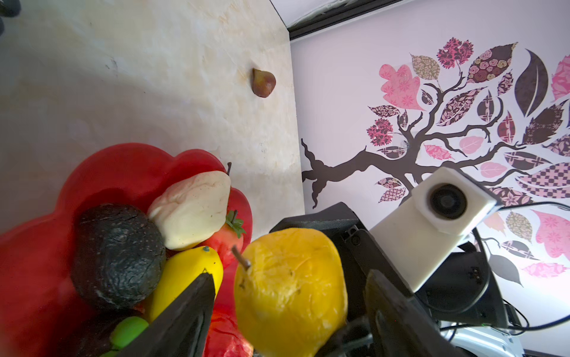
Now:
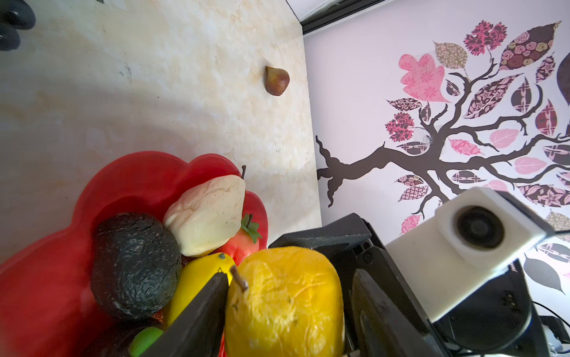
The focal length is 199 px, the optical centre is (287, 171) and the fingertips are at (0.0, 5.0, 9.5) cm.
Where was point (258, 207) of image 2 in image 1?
[243, 204]
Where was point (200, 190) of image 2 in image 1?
[185, 184]
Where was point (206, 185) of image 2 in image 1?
[191, 180]
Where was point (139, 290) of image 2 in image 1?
[122, 279]
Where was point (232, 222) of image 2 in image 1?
[217, 216]
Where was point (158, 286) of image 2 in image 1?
[141, 275]
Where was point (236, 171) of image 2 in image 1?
[222, 168]
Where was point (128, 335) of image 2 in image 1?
[109, 324]
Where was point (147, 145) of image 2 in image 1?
[133, 138]
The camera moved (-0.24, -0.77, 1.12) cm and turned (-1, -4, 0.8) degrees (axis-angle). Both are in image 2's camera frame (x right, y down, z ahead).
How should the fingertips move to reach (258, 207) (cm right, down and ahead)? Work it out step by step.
Match in image 1: (243, 204)
Lens distortion: small
With the camera's turn undone = (243, 204) rotated by (1, 4, -0.8) degrees = (258, 201)
Disparity in y = 201 − 207 = -6 px, too small to triangulate
Depth by eye ≈ 28.8 cm
Right of the camera ≈ -4.2 cm
Down from the camera ≈ 4.9 cm
From the fingertips = (right, down, depth) − fingertips = (-4.2, 4.9, 28.8) − (0.0, 5.0, 9.5) = (-4.2, -0.1, 19.3) cm
Would the fingertips close on that exact spot? no
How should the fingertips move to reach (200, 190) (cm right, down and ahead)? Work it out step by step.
Match in image 1: (185, 184)
Lens distortion: small
With the camera's turn undone = (185, 184) rotated by (1, 4, -0.8) degrees = (202, 181)
Disparity in y = 181 − 190 = -9 px, too small to triangulate
Depth by eye ≈ 20.5 cm
Right of the camera ≈ -9.0 cm
Down from the camera ≈ 1.8 cm
From the fingertips = (right, down, depth) − fingertips = (-9.0, 1.8, 20.5) − (0.0, 5.0, 9.5) = (-9.0, -3.2, 11.0) cm
Would the fingertips close on that exact spot? no
